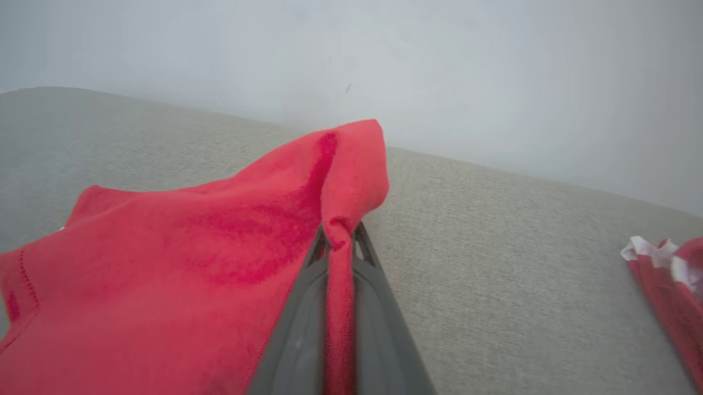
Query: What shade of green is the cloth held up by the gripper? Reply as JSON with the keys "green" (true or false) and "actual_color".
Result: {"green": false, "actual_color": "red"}
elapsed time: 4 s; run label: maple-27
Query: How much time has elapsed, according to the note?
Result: 4 s
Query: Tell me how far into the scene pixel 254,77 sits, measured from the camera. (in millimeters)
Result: 476
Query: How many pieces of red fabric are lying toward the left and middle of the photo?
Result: There is one piece of red fabric there.
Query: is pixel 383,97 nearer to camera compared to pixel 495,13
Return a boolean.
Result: false
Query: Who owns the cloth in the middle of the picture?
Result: I can't tell from the photo who owns the cloth.
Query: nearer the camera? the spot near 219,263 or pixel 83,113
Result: spot near 219,263
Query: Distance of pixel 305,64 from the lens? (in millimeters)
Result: 437
